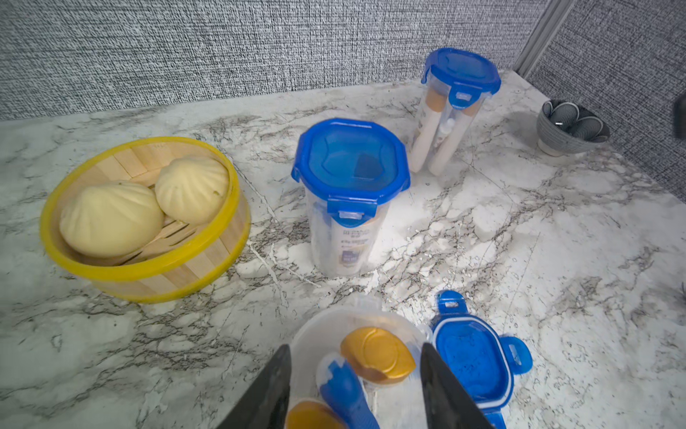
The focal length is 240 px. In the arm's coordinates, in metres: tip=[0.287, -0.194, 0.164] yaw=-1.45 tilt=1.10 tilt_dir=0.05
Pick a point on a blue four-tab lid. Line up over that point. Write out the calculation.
Blue four-tab lid: pixel (351, 158)
Going straight down, the gripper lands at: (329, 382)
Gap right in the image ≈ 0.004 m
Gap up in the image ≈ 0.120 m
Image right, in the arm's axes = (cos(yaw), sin(yaw)) = (cos(-1.45), sin(-1.45)) = (0.121, -0.993)
Image up, in the arm's axes = (-sin(yaw), cos(yaw)) = (0.993, 0.121)
Move = gap right · image right + gap up · image up = 0.004 · (0.121, -0.993) + 0.120 · (0.993, 0.121) = (0.120, 0.011) m
New position = tip + move = (0.287, -0.194) + (0.120, 0.011) = (0.407, -0.183) m
Length of the move = √(0.120² + 0.011²) = 0.121 m
Already lined up (within 0.02 m)? 0.121 ≥ 0.02, so no
